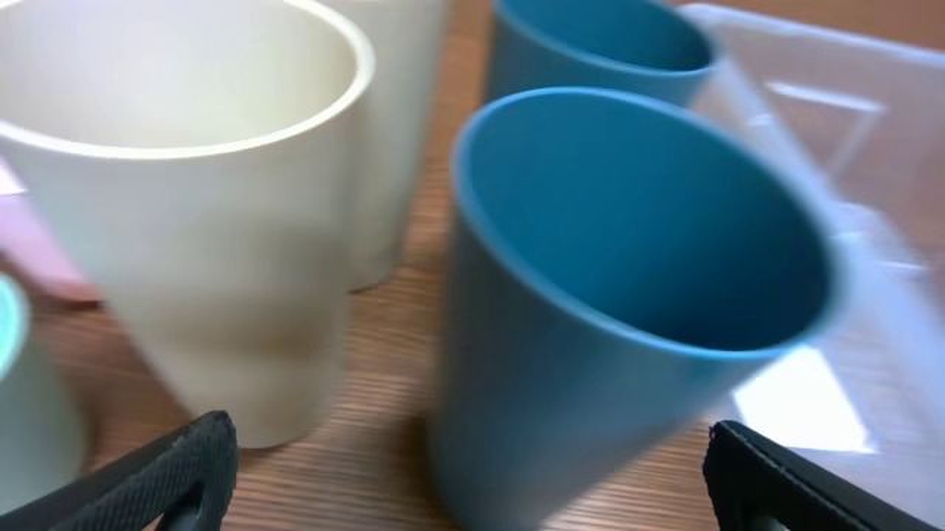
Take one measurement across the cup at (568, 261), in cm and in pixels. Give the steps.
Physical size ~ 8.2 cm
Edge pixels: (471, 122), (681, 423)
Size in the image = sqrt((681 - 471)**2 + (423 - 122)**2) = 367 px
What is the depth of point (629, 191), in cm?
15.6
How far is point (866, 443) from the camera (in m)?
0.270
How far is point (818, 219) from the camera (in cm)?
11.7
